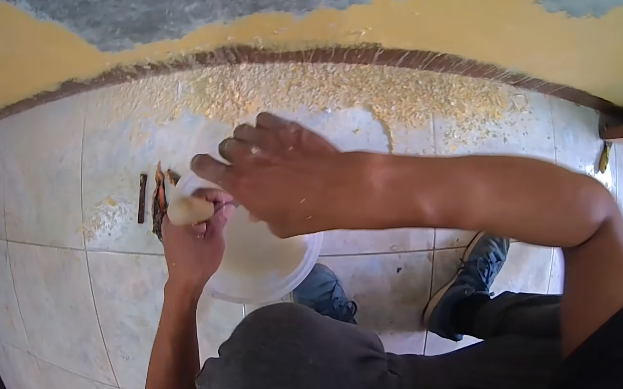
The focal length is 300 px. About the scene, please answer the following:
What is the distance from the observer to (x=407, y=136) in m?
0.568

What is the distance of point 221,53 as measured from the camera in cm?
48.7

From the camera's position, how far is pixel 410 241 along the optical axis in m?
0.576

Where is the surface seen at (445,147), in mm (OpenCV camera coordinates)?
(280, -100, 573)

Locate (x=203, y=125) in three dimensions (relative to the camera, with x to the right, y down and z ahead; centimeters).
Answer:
(-21.3, -13.7, 55.2)

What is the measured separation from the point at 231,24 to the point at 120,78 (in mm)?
309

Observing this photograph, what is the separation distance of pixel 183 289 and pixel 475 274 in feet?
1.678

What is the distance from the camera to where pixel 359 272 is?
0.573 metres

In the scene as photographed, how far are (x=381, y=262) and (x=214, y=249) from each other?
1.191ft

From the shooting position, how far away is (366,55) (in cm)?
51.1

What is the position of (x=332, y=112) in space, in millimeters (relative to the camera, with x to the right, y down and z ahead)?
(40, -158, 561)

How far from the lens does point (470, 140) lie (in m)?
0.574

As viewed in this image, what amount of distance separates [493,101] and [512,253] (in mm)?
366

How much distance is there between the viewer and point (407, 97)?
1.847 feet

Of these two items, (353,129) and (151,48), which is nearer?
(151,48)

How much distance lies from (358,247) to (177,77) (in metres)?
0.508

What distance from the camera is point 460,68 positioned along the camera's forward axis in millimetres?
527

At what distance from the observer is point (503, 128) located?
57.6cm

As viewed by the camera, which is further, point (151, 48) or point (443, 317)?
point (443, 317)

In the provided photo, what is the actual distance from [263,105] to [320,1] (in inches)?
10.17
